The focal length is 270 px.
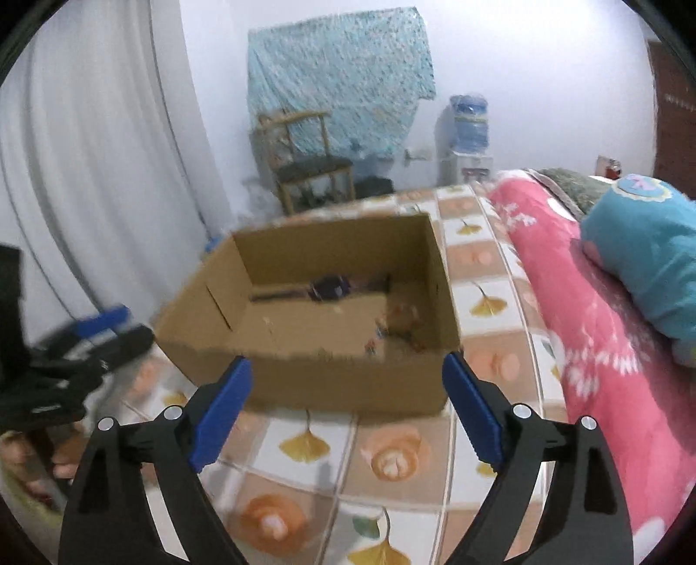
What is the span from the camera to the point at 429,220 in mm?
315

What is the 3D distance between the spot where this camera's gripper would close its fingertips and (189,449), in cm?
8.6

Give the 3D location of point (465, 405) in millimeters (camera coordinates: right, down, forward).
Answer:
(44, 43, 84)

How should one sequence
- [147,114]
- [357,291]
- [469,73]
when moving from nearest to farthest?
[357,291], [147,114], [469,73]

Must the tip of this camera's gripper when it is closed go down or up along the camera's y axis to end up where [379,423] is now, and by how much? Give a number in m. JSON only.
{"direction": "down", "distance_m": 0.101}

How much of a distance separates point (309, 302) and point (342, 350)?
10.9cm

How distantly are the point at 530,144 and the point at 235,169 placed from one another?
2070mm

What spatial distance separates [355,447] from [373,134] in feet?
6.104

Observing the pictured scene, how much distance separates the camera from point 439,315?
10.60 inches

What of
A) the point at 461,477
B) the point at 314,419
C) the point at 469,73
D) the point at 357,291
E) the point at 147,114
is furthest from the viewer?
the point at 469,73

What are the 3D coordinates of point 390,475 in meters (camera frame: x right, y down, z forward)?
(0.042, 0.173, 0.200)

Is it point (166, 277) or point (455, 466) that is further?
point (166, 277)

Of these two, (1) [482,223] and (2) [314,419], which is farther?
(1) [482,223]

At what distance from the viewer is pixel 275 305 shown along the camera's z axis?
41.0cm

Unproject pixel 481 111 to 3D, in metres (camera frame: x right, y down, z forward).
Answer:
(0.819, -1.059, 1.201)

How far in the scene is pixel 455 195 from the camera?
1.891 ft

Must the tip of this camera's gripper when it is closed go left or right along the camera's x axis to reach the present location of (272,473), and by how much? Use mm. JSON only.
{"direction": "left", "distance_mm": 74}

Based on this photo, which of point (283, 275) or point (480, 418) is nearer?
point (480, 418)

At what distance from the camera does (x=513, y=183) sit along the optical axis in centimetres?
53.7

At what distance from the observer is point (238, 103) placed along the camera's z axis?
4.811ft

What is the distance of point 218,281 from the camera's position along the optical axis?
0.355m

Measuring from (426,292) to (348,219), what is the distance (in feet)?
0.485

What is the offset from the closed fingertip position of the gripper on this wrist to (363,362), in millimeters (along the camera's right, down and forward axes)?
(12, 16, 55)

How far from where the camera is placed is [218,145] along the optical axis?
1.371 m

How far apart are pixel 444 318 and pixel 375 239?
6.53 inches

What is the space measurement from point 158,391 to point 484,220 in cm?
63.9

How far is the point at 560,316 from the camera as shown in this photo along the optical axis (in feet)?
0.925
